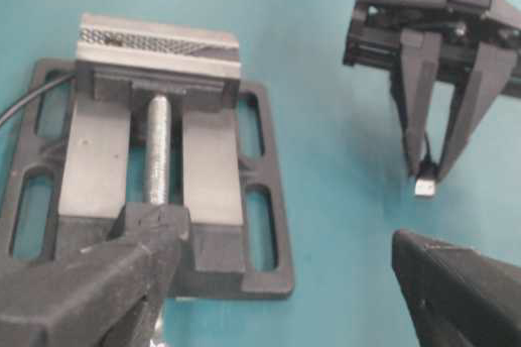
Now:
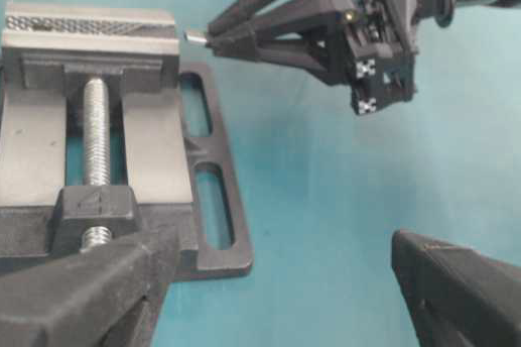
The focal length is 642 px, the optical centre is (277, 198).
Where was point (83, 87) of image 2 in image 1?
[148, 103]
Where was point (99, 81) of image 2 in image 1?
[163, 98]
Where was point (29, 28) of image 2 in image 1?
[102, 41]
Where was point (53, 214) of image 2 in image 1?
[113, 226]
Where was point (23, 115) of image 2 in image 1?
[90, 126]
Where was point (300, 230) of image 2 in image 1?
[342, 258]
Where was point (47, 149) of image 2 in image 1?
[111, 162]
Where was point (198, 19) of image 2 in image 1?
[258, 37]
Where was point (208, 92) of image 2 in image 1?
[262, 113]
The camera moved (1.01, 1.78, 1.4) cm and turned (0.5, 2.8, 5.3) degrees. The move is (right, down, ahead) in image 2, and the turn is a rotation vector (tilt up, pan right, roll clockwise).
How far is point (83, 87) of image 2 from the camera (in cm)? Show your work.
Same point in image 1: (148, 103)
Lens distortion: small
Corrected for the turn = (148, 103) rotated by (-0.5, -2.8, -5.3) degrees = (107, 122)
Parallax in y = 122 - 87 = 35 px
Pixels from centre = 122 - 198 = -76 px
Depth = (focal length * move down - pixels from centre * move ahead) / parallax = (642 * 1.78 - (-76) * 1.4) / 35 = (1142.76 - (-106.4)) / 35 = 1249.16 / 35 = 35.7 cm
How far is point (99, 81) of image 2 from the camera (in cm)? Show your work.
Same point in image 1: (163, 98)
Lens distortion: small
Corrected for the turn = (163, 98) rotated by (-0.5, -2.8, -5.3) degrees = (122, 115)
Parallax in y = 115 - 81 = 34 px
Pixels from centre = 115 - 198 = -83 px
Depth = (focal length * move down - pixels from centre * move ahead) / parallax = (642 * 1.78 - (-83) * 1.4) / 34 = (1142.76 - (-116.2)) / 34 = 1258.96 / 34 = 37.0 cm
